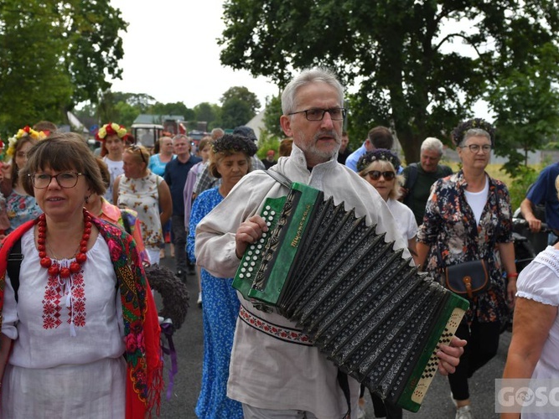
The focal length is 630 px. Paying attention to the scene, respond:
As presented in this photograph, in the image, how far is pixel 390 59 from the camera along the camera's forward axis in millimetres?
25257

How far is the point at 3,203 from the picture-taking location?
546cm

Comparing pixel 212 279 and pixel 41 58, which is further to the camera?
pixel 41 58

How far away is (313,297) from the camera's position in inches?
99.3

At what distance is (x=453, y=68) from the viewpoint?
27.2 metres

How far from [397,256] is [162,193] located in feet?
16.9

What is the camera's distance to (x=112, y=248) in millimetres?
2946

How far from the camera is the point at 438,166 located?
715 cm

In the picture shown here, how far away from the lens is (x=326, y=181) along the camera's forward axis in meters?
2.96

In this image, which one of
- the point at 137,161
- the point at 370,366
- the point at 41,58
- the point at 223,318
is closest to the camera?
the point at 370,366

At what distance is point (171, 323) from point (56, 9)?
21236mm

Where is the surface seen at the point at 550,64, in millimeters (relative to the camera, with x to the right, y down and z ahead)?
(8818, -4737, 20400)

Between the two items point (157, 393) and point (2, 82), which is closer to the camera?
point (157, 393)

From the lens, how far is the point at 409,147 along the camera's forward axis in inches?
1016

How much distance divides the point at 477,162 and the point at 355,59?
75.9 ft

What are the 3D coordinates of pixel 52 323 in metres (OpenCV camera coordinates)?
(-0.99, 0.49, 2.77)

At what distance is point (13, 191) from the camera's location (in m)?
5.54

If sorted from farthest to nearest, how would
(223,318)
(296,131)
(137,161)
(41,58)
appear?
(41,58) > (137,161) > (223,318) > (296,131)

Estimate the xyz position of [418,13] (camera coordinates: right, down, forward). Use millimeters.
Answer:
(5369, -7551, 24269)

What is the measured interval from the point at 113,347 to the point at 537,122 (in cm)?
1400

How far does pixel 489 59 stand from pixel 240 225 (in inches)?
1046

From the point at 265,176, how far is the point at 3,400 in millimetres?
1553

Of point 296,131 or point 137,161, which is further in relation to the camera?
point 137,161
